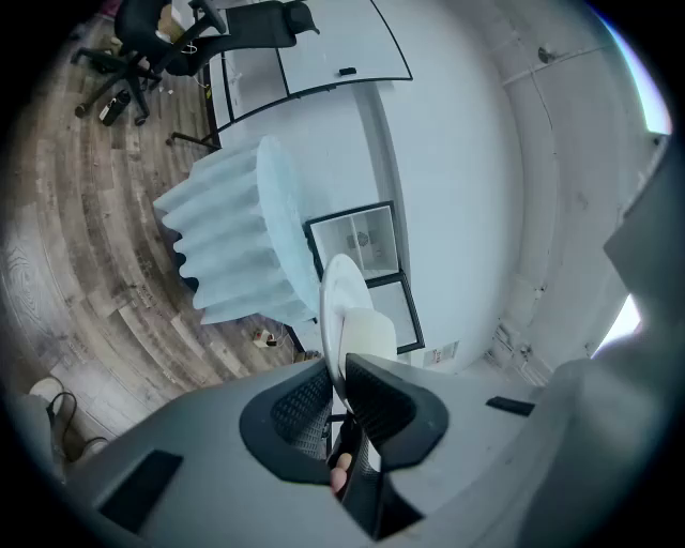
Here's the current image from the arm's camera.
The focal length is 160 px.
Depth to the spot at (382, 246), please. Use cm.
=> Around 104.6 centimetres.
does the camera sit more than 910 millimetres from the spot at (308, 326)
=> Yes.
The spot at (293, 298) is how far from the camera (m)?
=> Around 0.549 metres.
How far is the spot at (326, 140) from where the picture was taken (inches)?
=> Around 42.3 inches.
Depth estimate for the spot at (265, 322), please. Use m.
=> Around 1.467 metres.
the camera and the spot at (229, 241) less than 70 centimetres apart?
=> Yes.
